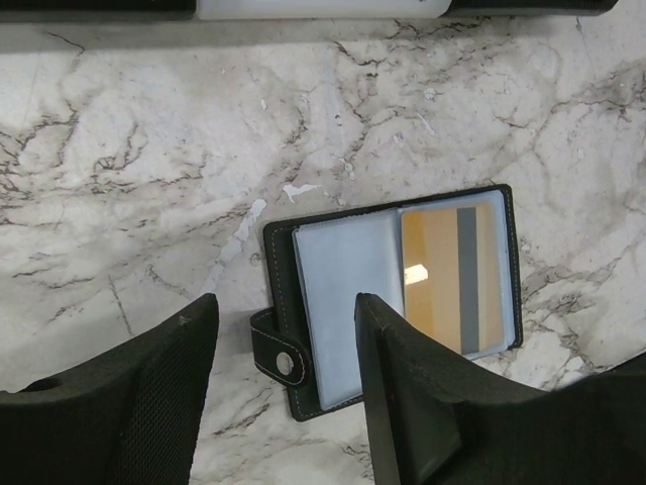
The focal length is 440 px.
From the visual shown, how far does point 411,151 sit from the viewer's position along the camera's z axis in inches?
9.75

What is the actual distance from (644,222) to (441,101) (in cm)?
20.6

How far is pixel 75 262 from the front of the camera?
0.181 metres

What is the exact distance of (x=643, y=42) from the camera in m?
0.324

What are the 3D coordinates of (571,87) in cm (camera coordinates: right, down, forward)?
(16.6, -10.3, 29.7)

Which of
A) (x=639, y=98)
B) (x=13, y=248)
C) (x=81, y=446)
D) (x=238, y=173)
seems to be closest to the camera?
(x=81, y=446)

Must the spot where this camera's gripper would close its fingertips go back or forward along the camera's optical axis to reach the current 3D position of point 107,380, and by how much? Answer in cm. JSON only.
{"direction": "back", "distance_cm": 7.5}

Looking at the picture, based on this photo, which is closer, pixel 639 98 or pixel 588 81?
pixel 588 81

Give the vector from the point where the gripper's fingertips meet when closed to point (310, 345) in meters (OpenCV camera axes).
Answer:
(0.006, 0.031, 0.069)

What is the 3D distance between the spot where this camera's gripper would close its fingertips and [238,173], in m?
0.085

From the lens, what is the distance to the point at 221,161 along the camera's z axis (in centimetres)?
20.4

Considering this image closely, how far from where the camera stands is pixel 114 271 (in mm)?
188

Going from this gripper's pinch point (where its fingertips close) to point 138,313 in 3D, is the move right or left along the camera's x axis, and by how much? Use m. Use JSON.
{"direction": "left", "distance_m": 0.071}

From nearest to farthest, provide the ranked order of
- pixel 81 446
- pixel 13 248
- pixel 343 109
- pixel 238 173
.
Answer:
1. pixel 81 446
2. pixel 13 248
3. pixel 238 173
4. pixel 343 109

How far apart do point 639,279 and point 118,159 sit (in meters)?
0.371

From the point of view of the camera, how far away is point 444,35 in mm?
252

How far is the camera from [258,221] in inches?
8.42

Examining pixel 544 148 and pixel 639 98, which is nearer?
pixel 544 148

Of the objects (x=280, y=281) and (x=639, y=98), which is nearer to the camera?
(x=280, y=281)

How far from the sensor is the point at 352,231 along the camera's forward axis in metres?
0.226

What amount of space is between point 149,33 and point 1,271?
0.385ft

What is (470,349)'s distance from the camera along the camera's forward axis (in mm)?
258

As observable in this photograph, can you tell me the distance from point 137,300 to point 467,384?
16.1 centimetres

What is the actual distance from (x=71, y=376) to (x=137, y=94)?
146mm

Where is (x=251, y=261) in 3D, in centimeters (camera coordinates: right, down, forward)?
(-3.5, 0.9, 21.3)

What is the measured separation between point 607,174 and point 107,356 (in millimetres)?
344

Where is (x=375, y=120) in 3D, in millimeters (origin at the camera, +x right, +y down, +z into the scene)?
(28, -65, 237)
